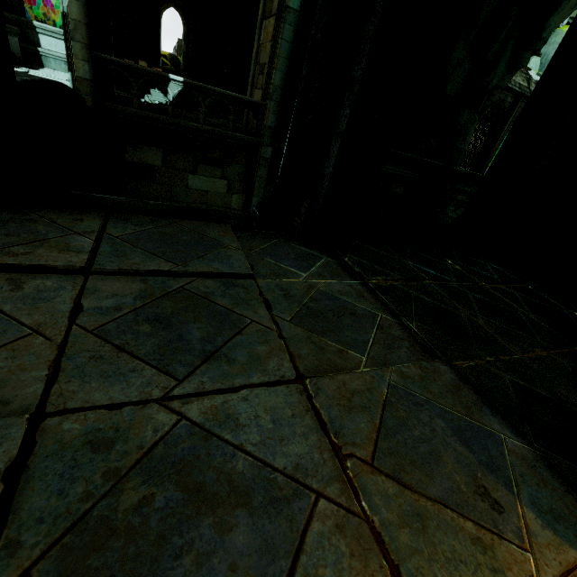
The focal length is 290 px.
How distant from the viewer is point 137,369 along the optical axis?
1217 mm

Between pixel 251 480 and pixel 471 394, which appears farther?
pixel 471 394

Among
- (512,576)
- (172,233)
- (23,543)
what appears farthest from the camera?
(172,233)

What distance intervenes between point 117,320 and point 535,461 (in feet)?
6.63

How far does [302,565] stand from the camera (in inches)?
32.1

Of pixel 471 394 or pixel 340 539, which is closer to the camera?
pixel 340 539

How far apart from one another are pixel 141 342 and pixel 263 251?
1435mm

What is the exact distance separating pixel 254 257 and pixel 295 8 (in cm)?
1101

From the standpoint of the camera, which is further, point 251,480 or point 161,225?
point 161,225

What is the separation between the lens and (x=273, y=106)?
10.5 metres

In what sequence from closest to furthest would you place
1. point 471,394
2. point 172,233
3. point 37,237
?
point 471,394 → point 37,237 → point 172,233

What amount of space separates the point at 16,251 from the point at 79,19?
10.3 metres

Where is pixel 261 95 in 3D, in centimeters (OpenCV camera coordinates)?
(-103, -726, 1083)

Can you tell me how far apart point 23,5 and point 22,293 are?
17295 millimetres

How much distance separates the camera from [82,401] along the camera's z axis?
1.05m

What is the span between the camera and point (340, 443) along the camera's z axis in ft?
3.72

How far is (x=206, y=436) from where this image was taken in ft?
3.45

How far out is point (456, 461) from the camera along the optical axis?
46.1 inches

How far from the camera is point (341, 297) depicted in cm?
214

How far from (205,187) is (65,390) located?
1162 centimetres

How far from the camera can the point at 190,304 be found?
5.44ft

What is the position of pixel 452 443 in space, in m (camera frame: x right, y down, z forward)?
(0.70, 0.66, 1.24)

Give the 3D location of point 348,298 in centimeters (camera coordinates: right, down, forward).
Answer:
(45, 8, 216)
